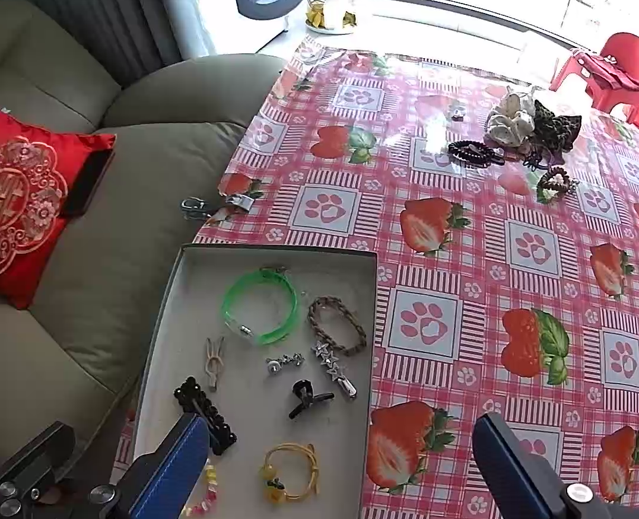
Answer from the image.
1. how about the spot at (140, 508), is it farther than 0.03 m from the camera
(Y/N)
Y
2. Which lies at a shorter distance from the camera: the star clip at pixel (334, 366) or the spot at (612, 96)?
star clip at pixel (334, 366)
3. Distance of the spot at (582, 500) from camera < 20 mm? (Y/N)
N
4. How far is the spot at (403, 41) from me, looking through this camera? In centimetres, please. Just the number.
179.3
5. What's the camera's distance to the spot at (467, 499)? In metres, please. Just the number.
0.254
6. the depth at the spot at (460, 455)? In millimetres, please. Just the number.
276
